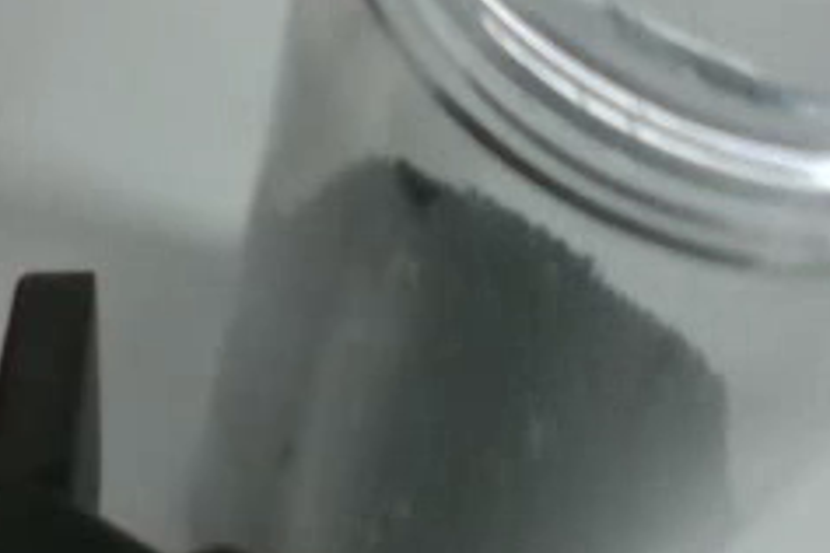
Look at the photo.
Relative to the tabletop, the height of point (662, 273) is 15.2 cm.
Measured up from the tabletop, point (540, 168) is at 15.9 cm.
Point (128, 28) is 0.0 cm above the tabletop.
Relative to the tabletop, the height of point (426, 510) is 8.9 cm.
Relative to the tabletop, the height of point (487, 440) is 11.1 cm.
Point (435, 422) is 10.9 cm above the tabletop.
